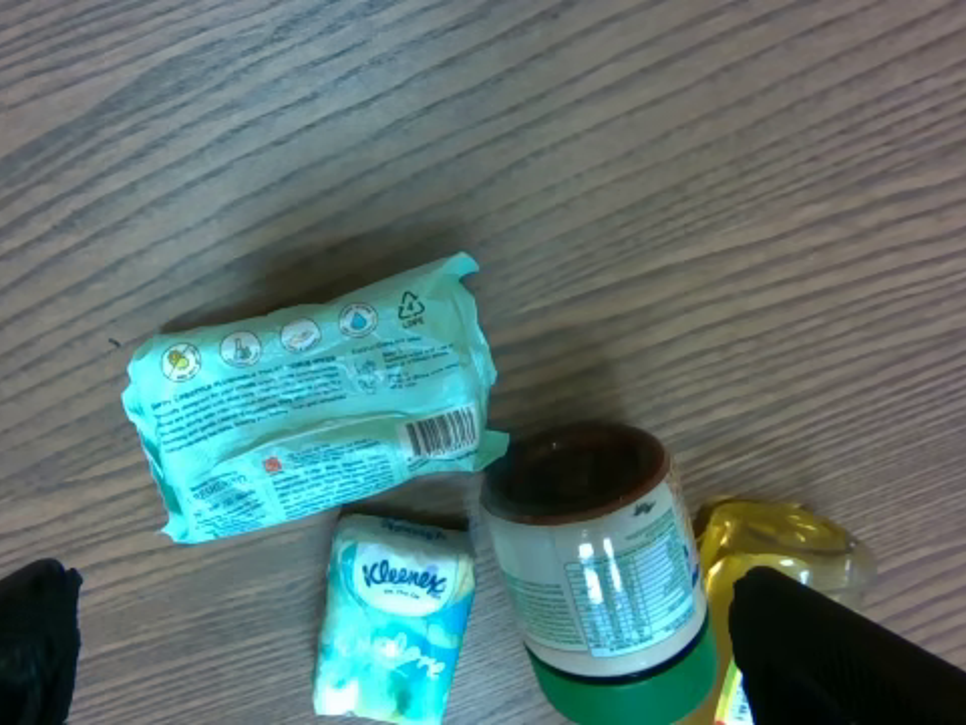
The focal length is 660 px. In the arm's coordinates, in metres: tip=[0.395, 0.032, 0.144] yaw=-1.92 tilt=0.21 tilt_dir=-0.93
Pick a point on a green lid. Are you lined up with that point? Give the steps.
Green lid: at (642, 693)
Going straight down, the gripper lands at: (378, 368)
Gap right in the image ≈ 0.081 m
Gap up in the image ≈ -0.097 m
Image right, in the arm's axes = (cos(yaw), sin(yaw)) = (cos(-1.92), sin(-1.92)) = (-0.342, -0.940)
Image up, in the arm's axes = (-sin(yaw), cos(yaw)) = (0.940, -0.342)
Move = gap right × image right + gap up × image up = 0.081 × (-0.342, -0.940) + (-0.097) × (0.940, -0.342) = (-0.119, -0.043) m
New position = tip + move = (0.395, 0.032) + (-0.119, -0.043) = (0.276, -0.011) m
Distance to move = √((-0.119)² + (-0.043)²) = 0.127 m
Lined up (within 0.02 m)? 0.127 ≥ 0.02, so no
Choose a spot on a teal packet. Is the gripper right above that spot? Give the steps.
Teal packet: at (308, 403)
Going straight down, the gripper lands at: (378, 368)
Gap right in the image ≈ -0.022 m
Gap up in the image ≈ -0.011 m
Image right, in the arm's axes = (cos(yaw), sin(yaw)) = (cos(-1.92), sin(-1.92)) = (-0.342, -0.940)
Image up, in the arm's axes = (-sin(yaw), cos(yaw)) = (0.940, -0.342)
Move = gap right × image right + gap up × image up = -0.022 × (-0.342, -0.940) + (-0.011) × (0.940, -0.342) = (-0.003, 0.024) m
New position = tip + move = (0.395, 0.032) + (-0.003, 0.024) = (0.392, 0.056) m
Distance to move = √((-0.003)² + 0.024²) = 0.024 m
Lined up (within 0.02 m)? 0.024 ≥ 0.02, so no
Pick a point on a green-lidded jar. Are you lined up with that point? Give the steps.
Green-lidded jar: at (580, 500)
Going straight down, the gripper lands at: (378, 368)
Gap right in the image ≈ 0.060 m
Gap up in the image ≈ -0.034 m
Image right, in the arm's axes = (cos(yaw), sin(yaw)) = (cos(-1.92), sin(-1.92)) = (-0.342, -0.940)
Image up, in the arm's axes = (-sin(yaw), cos(yaw)) = (0.940, -0.342)
Move = gap right × image right + gap up × image up = 0.060 × (-0.342, -0.940) + (-0.034) × (0.940, -0.342) = (-0.052, -0.045) m
New position = tip + move = (0.395, 0.032) + (-0.052, -0.045) = (0.343, -0.013) m
Distance to move = √((-0.052)² + (-0.045)²) = 0.069 m
Lined up (within 0.02 m)? 0.069 ≥ 0.02, so no
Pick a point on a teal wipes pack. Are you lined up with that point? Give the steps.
Teal wipes pack: at (401, 576)
Going straight down, the gripper lands at: (378, 368)
Gap right in the image ≈ 0.007 m
Gap up in the image ≈ -0.075 m
Image right, in the arm's axes = (cos(yaw), sin(yaw)) = (cos(-1.92), sin(-1.92)) = (-0.342, -0.940)
Image up, in the arm's axes = (-sin(yaw), cos(yaw)) = (0.940, -0.342)
Move = gap right × image right + gap up × image up = 0.007 × (-0.342, -0.940) + (-0.075) × (0.940, -0.342) = (-0.073, 0.019) m
New position = tip + move = (0.395, 0.032) + (-0.073, 0.019) = (0.322, 0.051) m
Distance to move = √((-0.073)² + 0.019²) = 0.075 m
Lined up (within 0.02 m)? 0.075 ≥ 0.02, so no
